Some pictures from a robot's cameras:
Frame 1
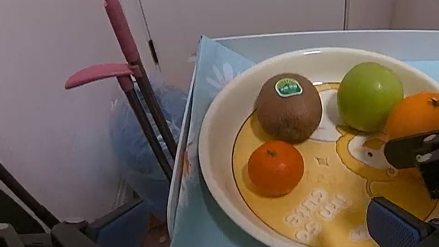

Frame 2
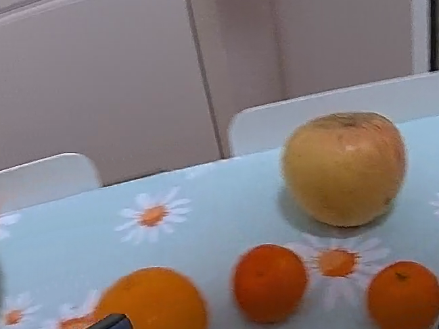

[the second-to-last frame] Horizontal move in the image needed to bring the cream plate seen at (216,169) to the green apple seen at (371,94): right.
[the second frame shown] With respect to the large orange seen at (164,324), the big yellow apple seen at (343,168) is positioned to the right in the frame.
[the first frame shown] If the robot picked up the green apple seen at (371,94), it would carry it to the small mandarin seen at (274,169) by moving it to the left in the frame.
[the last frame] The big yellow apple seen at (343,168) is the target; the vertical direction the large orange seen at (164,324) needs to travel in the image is up.
